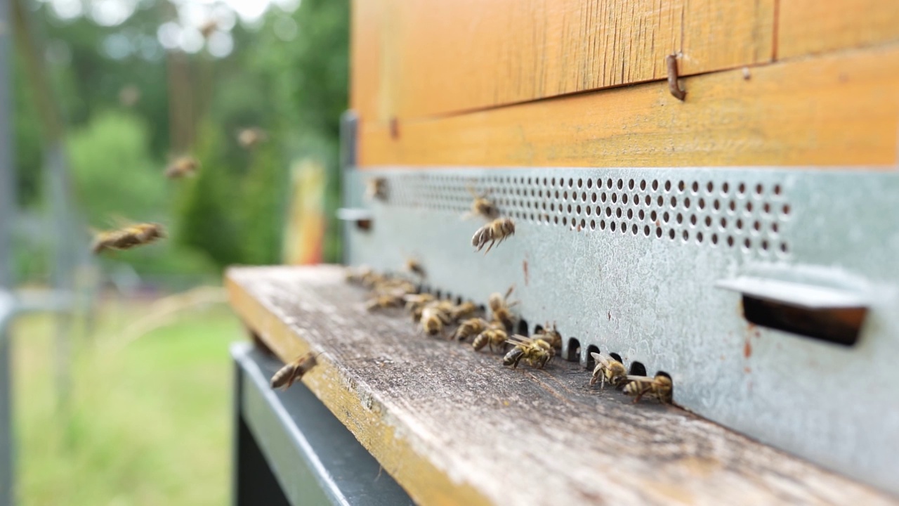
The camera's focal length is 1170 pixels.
Measured from the camera, the bee at (128, 237) is 23 cm away.
